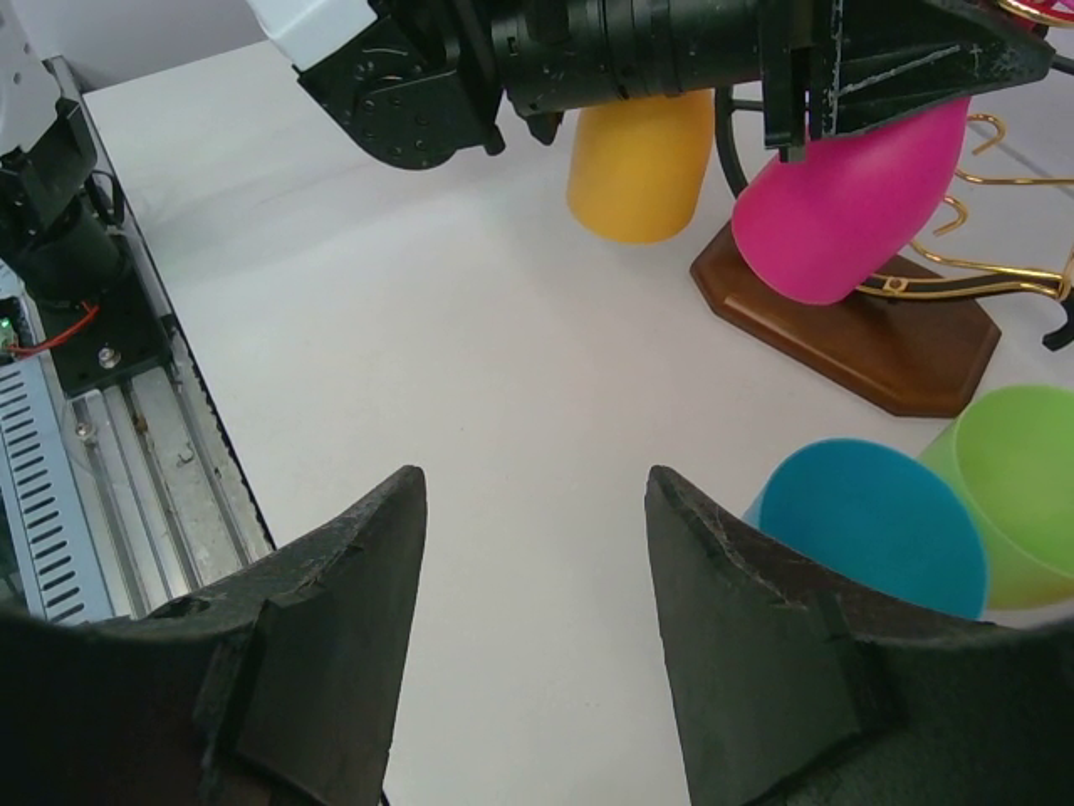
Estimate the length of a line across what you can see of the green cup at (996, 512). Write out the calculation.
Physical size ≈ 8.6 cm
Edge pixels: (996, 392), (996, 608)
Apparent size = 608 - 392 = 216 px
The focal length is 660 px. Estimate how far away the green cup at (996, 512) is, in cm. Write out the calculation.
Depth = focal length × physical size / apparent size = 660 × 8.6 / 216 = 26.3 cm
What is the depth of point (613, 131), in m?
0.330
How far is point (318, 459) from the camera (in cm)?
42.1
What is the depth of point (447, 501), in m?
0.409
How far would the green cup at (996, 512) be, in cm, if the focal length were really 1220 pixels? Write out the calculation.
Depth = focal length × physical size / apparent size = 1220 × 8.6 / 216 = 48.6 cm
